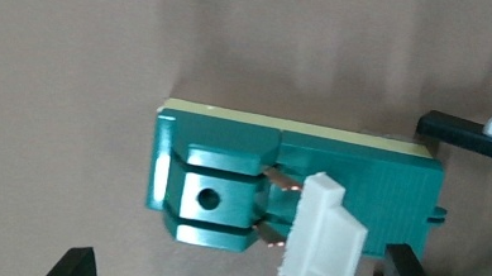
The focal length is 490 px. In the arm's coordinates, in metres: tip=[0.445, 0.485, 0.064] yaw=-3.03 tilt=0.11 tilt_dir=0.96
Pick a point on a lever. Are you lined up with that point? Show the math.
Lever: pixel (321, 248)
Where the gripper would land: (247, 227)
Error right in the picture ≈ 0.027 m
Error up in the picture ≈ 0.003 m
Picture right, in the arm's axes = (cos(yaw), sin(yaw)) = (cos(-3.03), sin(-3.03)) = (-0.994, -0.111)
Picture up, in the arm's axes = (-sin(yaw), cos(yaw)) = (0.111, -0.994)
Move = error right × picture right + error up × picture up = 0.027 × (-0.994, -0.111) + 0.003 × (0.111, -0.994) = (-0.027, -0.006) m
Target = tip + move = (0.445, 0.485) + (-0.027, -0.006) = (0.418, 0.479) m
Length of the move = √((-0.027)² + (-0.006)²) = 0.028 m
Lined up (within 0.02 m)? 0.028 ≥ 0.02, so no
